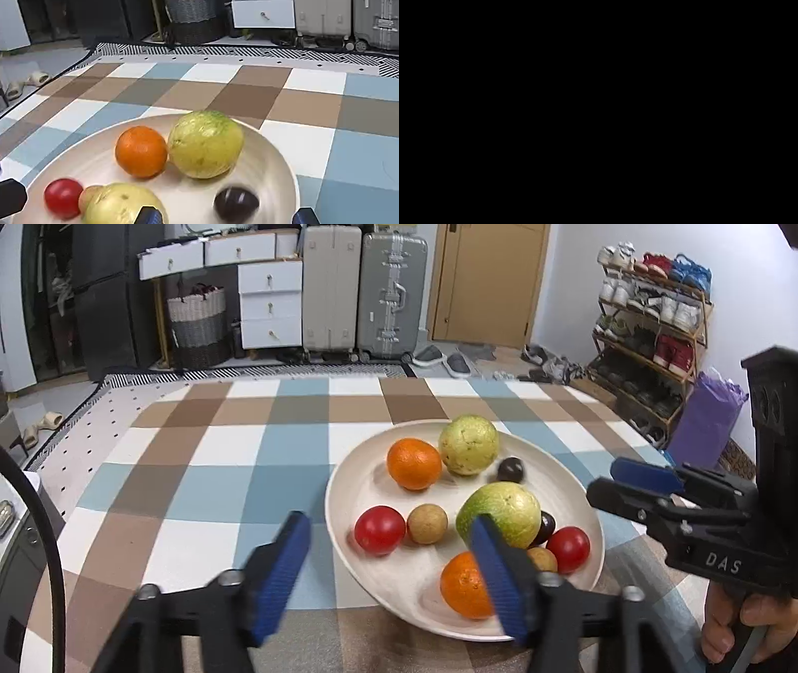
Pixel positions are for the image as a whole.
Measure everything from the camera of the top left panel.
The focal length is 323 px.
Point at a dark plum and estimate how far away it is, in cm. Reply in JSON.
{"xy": [236, 206], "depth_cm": 19.7}
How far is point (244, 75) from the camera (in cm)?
40.3
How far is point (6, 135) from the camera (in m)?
0.372
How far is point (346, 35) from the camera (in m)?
1.630
